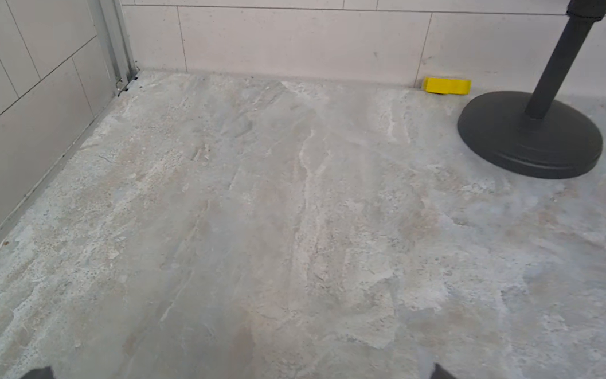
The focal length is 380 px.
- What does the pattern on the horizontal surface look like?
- It has a mottled, stone-like pattern in grey and beige with pale streaks.
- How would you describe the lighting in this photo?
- Soft and fairly even
- How far back from the lens is the black round-based stand at pixel (539,135) in centimeters?
- Roughly 37.7 cm.
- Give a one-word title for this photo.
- Corner
- Work out how far pixel (294,172) is from the camera's viewpoint. Use centimeters.
- 35.5 cm, roughly.
